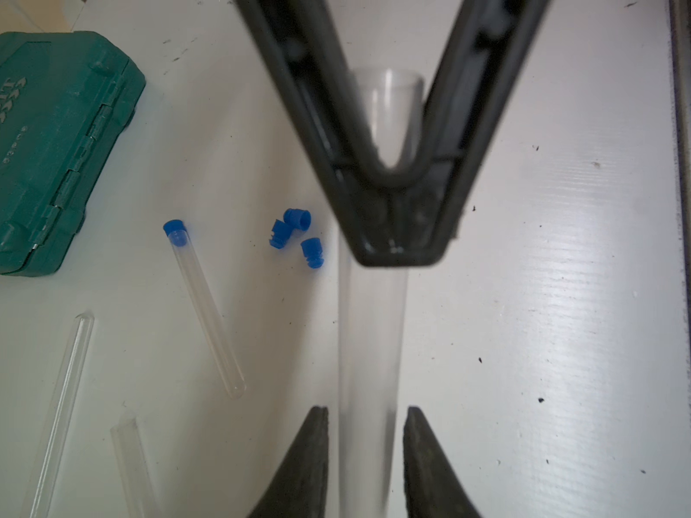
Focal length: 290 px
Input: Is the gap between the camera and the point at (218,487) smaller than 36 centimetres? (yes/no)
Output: yes
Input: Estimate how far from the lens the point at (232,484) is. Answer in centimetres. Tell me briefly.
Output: The point at (232,484) sits about 21.2 centimetres away.
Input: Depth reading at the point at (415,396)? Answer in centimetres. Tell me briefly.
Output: Depth: 19.3 centimetres.
